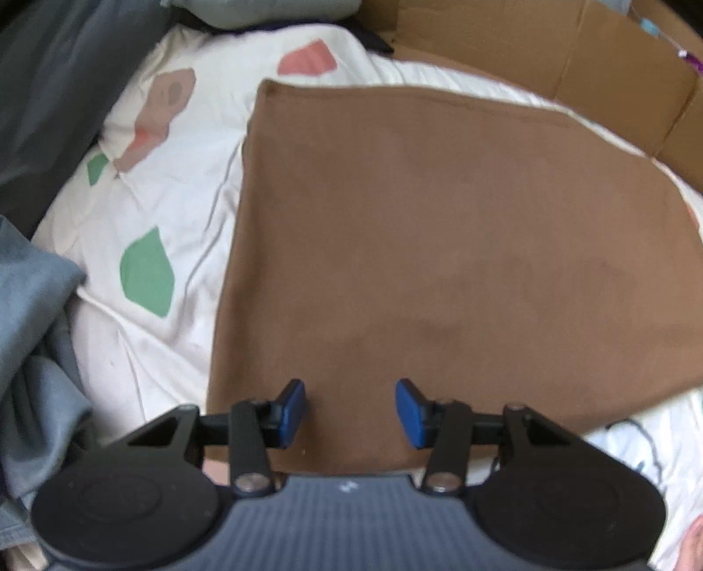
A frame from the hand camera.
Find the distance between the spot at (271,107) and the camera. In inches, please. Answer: It's roughly 9.9 inches from the lens.
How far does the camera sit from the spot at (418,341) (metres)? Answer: Its depth is about 0.196 metres.
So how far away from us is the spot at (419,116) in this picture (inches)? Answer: Close to 10.6 inches.
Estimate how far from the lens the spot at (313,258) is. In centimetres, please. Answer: Somewhere near 21.1 centimetres.
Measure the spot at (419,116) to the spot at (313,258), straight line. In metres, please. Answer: Approximately 0.190 metres.
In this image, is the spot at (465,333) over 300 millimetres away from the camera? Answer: No
